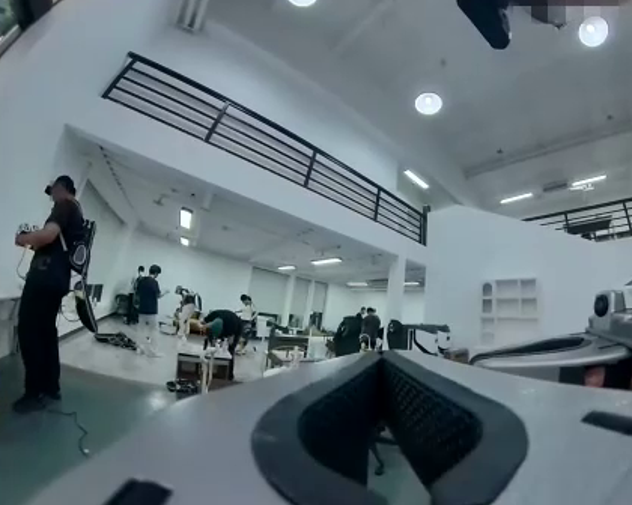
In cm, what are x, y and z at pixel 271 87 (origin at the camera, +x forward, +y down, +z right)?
(349.3, -280.7, -90.2)

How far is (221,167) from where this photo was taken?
9.346 ft

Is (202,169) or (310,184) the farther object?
(310,184)

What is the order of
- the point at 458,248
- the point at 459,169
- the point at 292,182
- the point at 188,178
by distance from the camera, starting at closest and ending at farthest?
the point at 188,178 → the point at 292,182 → the point at 458,248 → the point at 459,169

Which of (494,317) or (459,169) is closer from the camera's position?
(494,317)

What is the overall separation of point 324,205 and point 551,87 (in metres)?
5.864

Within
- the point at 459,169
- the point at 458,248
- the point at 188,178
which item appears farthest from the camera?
the point at 459,169

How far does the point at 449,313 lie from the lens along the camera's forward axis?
3901mm

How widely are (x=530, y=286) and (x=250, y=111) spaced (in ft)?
17.513

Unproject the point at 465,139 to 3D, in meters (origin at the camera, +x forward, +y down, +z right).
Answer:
(5.005, -3.258, 4.054)

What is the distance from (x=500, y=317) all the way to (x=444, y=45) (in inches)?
211.47

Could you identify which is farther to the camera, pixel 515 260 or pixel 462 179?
pixel 462 179

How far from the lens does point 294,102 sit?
3699mm

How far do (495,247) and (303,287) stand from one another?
6.255 metres

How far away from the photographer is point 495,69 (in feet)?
9.611

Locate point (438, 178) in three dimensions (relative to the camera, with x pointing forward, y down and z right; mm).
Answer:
(5620, -2159, 3416)

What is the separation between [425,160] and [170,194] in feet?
19.355

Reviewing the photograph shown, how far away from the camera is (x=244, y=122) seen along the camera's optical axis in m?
3.116

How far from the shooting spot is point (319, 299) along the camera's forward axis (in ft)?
26.795

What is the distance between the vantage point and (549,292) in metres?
2.394

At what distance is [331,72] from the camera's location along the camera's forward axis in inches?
152.41

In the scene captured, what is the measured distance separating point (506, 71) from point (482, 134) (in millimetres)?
2009

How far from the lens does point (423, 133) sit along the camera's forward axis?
528.1 cm
